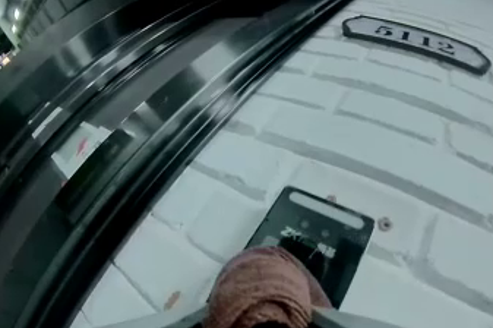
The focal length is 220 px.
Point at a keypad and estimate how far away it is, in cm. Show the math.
Position in the image: (328, 227)
Opposite edges: (270, 207), (357, 265)
Size in pixels = √((357 − 270)² + (265 − 207)²) = 105 px
Physical size ≈ 7.0 cm
Distance = focal length × physical size ÷ size in pixels = 220 × 7.0 ÷ 105 = 14.7 cm
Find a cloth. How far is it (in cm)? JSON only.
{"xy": [255, 311], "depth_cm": 7.5}
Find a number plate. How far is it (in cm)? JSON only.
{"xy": [416, 43], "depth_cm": 27.9}
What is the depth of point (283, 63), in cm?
30.0
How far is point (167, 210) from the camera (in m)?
0.207
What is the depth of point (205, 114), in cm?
23.6
